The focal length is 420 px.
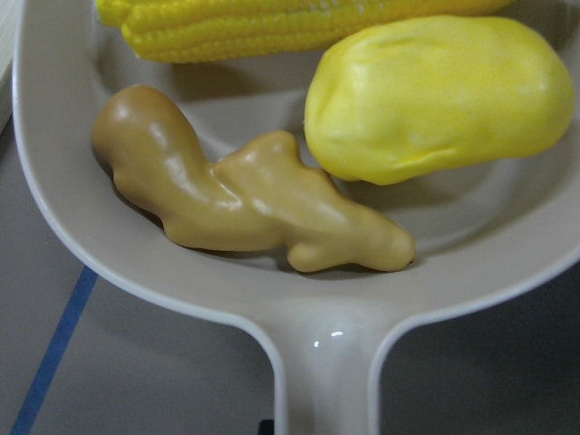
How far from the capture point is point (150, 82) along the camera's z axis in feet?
0.638

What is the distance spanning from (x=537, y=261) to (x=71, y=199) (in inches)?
6.18

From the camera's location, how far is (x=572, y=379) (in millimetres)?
178

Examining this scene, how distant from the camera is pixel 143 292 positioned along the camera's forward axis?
13.2 cm

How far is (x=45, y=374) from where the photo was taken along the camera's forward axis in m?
0.216

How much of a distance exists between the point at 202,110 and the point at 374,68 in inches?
3.56

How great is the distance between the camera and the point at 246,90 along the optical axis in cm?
19.4

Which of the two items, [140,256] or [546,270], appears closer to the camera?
[546,270]

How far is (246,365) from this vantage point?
20.1 centimetres

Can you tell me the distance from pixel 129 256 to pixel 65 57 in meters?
0.094

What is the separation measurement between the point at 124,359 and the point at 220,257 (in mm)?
89

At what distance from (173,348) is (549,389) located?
0.560 feet

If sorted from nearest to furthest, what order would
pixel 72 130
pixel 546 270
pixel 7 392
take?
pixel 546 270 → pixel 72 130 → pixel 7 392

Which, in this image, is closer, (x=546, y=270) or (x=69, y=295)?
(x=546, y=270)

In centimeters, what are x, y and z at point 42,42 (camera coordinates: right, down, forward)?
(-9.9, -7.1, 16.8)

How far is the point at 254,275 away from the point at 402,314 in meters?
0.058

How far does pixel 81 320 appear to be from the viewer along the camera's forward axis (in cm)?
21.7

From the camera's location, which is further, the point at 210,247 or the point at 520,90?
the point at 210,247

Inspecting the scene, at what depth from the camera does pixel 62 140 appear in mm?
165

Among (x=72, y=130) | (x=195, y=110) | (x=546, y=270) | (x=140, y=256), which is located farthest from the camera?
(x=195, y=110)

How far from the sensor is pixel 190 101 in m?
0.195

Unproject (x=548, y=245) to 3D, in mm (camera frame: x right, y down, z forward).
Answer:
(80, 8, 130)

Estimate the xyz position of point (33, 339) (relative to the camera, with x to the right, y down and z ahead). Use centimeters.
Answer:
(-13.4, 6.2, 21.9)
